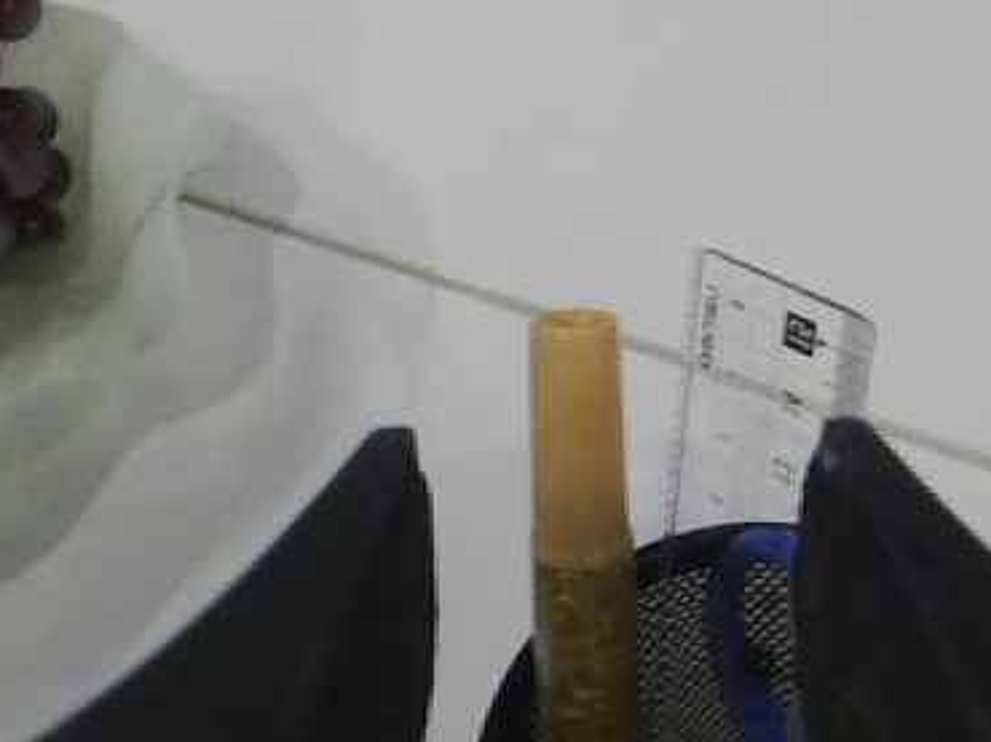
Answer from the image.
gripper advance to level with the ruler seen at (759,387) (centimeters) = 5.9
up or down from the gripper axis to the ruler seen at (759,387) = down
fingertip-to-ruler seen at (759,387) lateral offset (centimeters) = right by 2.3
